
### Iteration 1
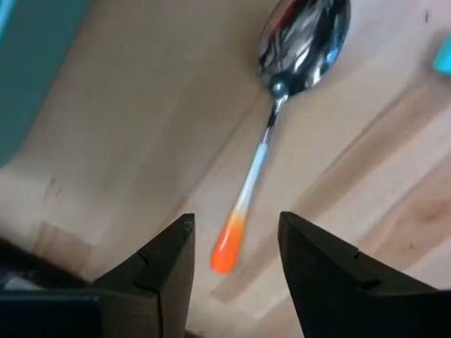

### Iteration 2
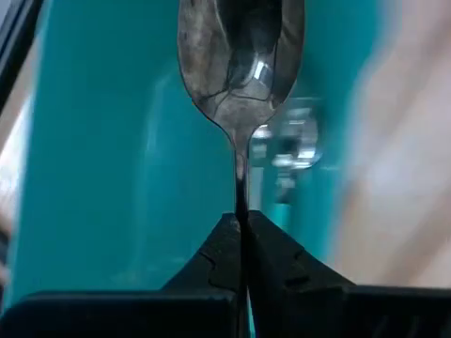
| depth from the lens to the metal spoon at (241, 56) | 4.0 inches |
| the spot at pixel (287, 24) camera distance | 4.0 inches |
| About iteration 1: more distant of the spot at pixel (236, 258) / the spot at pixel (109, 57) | The spot at pixel (236, 258) |
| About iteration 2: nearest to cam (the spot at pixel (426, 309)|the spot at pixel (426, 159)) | The spot at pixel (426, 309) |
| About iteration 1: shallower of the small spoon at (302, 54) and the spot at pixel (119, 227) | The small spoon at (302, 54) |
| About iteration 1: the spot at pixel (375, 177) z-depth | 6.8 inches |
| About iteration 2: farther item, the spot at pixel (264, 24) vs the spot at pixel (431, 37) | The spot at pixel (431, 37) |
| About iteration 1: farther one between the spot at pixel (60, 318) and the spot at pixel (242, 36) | The spot at pixel (242, 36) |
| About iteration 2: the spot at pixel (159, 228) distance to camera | 11.2 inches |
